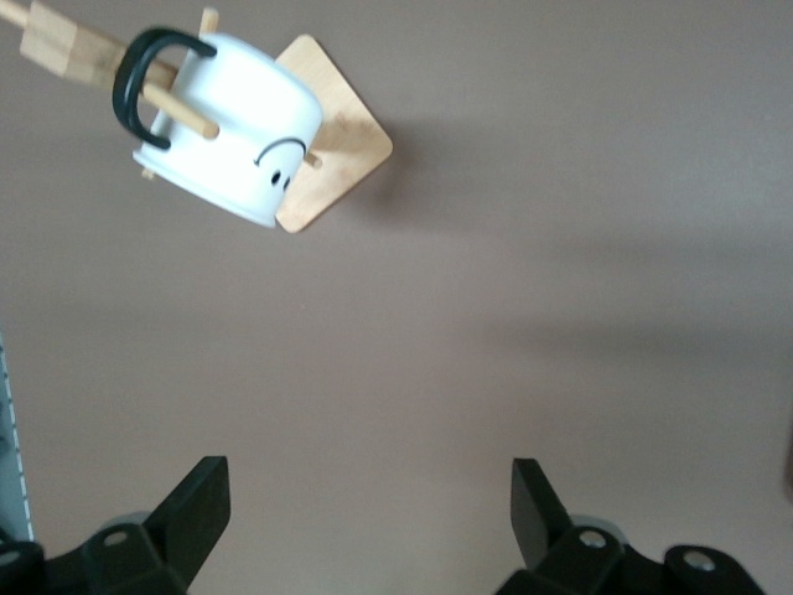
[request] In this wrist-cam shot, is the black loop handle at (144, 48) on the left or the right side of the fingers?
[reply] Left.
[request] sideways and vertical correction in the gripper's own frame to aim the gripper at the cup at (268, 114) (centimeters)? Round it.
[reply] 7cm left / 16cm up.
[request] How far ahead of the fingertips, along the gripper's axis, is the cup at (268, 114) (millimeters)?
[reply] Approximately 128mm.
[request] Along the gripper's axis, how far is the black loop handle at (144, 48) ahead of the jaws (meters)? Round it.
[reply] Approximately 0.09m.
